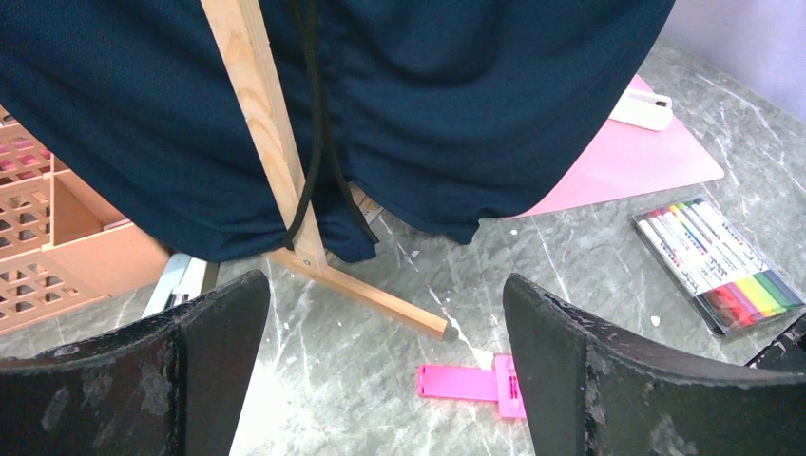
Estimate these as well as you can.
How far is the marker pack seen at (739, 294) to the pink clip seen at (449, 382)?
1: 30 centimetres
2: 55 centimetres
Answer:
1
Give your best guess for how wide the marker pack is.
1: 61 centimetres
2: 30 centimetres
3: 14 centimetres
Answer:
3
